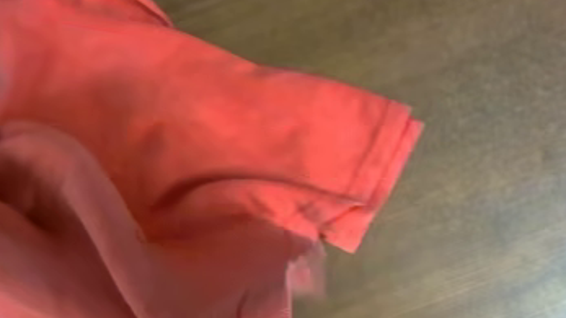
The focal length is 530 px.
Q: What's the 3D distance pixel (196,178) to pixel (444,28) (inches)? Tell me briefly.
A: approx 7.5 inches
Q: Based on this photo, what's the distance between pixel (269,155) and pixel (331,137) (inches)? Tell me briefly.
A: Looks like 1.7 inches.
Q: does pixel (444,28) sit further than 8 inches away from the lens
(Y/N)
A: Y
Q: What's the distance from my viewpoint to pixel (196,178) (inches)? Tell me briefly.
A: The camera is 14.1 inches from pixel (196,178).
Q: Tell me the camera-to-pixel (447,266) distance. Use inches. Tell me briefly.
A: The depth is 13.6 inches.
